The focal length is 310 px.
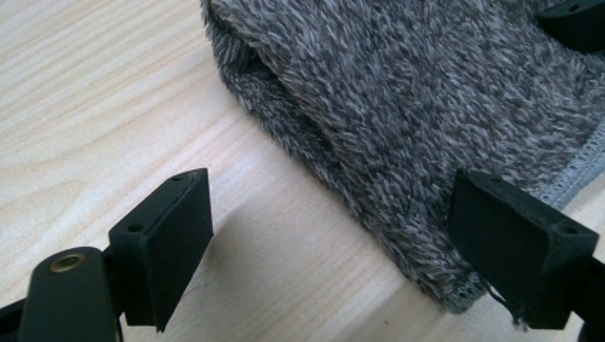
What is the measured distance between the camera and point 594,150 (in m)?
0.097

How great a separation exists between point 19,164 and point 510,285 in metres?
0.164

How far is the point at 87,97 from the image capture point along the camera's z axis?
13.0cm

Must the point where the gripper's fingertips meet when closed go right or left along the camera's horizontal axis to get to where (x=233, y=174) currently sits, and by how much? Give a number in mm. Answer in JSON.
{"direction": "left", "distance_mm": 36}

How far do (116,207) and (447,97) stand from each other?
0.396ft

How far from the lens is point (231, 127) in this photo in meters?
0.123

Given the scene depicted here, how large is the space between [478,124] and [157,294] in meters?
0.103

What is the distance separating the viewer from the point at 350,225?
10.6 centimetres

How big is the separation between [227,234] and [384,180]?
5.5 centimetres

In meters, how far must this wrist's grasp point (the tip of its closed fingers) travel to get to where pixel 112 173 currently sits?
0.082

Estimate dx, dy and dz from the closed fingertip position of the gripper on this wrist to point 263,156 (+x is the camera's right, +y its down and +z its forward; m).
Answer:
(-0.025, -0.012, 0.005)

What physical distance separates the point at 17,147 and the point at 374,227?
5.50 inches

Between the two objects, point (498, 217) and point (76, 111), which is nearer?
point (498, 217)

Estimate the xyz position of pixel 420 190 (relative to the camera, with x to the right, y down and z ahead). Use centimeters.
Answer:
(3.6, 0.6, 9.2)

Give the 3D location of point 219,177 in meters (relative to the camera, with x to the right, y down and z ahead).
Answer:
(-0.030, 0.003, 0.114)

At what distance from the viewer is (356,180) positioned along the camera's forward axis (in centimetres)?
9.1

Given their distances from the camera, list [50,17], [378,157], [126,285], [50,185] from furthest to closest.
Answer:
[50,17] → [50,185] → [378,157] → [126,285]

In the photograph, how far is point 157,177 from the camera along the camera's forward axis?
0.376 ft

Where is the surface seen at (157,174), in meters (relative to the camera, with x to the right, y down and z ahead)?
(-0.054, 0.002, 0.115)

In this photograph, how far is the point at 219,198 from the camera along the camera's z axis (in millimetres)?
111

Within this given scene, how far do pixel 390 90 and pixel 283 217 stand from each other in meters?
0.055

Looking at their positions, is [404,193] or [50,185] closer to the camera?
[404,193]

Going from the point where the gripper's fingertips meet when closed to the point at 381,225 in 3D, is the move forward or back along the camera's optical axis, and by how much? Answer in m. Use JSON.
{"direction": "back", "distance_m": 0.023}

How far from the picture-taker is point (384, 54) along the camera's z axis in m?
0.098

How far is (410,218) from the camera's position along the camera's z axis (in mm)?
88

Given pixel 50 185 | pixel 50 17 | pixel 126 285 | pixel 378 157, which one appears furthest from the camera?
pixel 50 17

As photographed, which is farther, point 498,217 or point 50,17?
point 50,17
